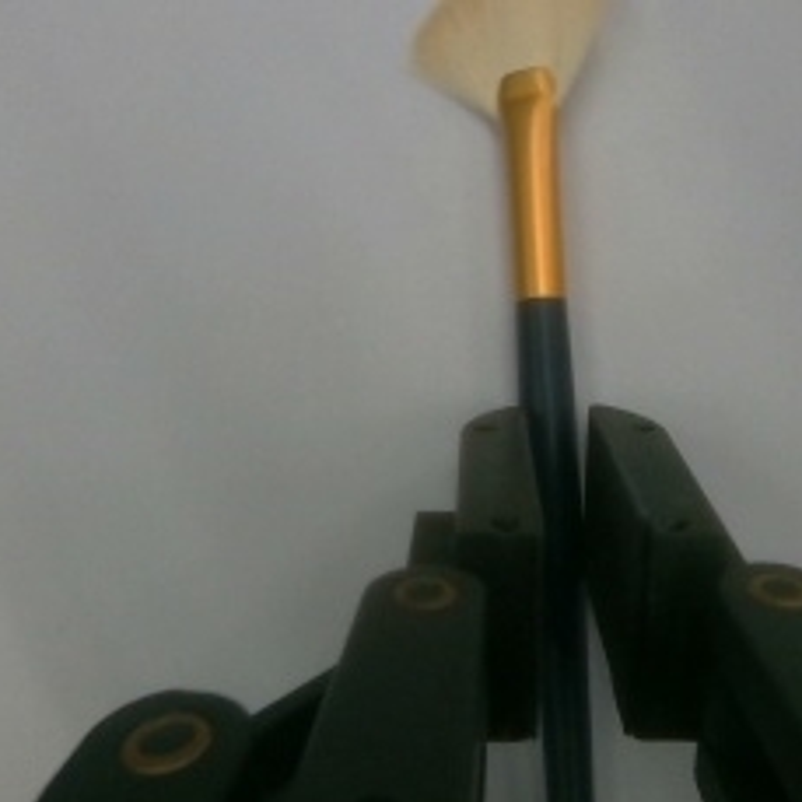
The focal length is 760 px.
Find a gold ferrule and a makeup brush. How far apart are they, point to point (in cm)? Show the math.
Gold ferrule: at (527, 92), depth: about 10.6 cm
Makeup brush: at (499, 47), depth: about 11.9 cm
Offset across the image: about 1.3 cm
Depth offset = 11.9 - 10.6 = 1.3 cm
Distance = sqrt(offset across the image^2 + depth offset^2) = sqrt(1.3^2 + 1.3^2) = 1.8 cm
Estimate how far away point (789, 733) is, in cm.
5.2
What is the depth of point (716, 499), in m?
0.11
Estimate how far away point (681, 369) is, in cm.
11.3
